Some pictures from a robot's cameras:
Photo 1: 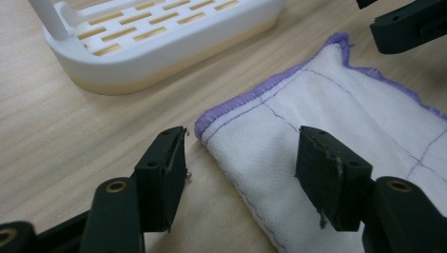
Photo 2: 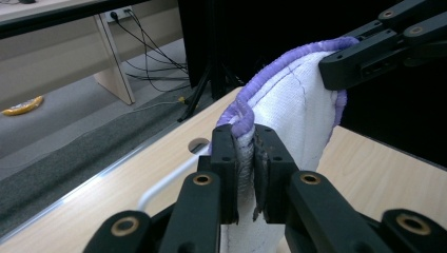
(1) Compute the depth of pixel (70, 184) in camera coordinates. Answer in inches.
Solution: It's 47.0 inches away.
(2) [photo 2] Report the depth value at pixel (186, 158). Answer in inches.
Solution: Estimated at 18.7 inches.
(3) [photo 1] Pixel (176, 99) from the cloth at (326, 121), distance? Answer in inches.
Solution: About 3.2 inches, straight-line.
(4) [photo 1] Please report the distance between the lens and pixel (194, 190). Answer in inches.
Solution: 4.3 inches.
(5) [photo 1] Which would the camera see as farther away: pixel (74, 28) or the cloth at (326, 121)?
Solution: Farther: pixel (74, 28)
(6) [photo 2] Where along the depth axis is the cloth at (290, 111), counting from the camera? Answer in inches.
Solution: It's about 4.7 inches away.
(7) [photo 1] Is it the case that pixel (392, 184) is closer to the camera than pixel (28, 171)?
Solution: yes
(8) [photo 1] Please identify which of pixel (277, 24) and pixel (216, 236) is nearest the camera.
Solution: Pixel (216, 236), by the look of it.
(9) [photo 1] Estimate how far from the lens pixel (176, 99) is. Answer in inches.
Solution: It's 5.3 inches away.
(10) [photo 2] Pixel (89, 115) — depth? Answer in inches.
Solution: Somewhere near 64.2 inches.
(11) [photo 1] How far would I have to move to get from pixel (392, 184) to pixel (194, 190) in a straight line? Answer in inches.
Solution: 3.1 inches or so.
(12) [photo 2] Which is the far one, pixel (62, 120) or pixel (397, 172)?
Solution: Pixel (62, 120), by depth.
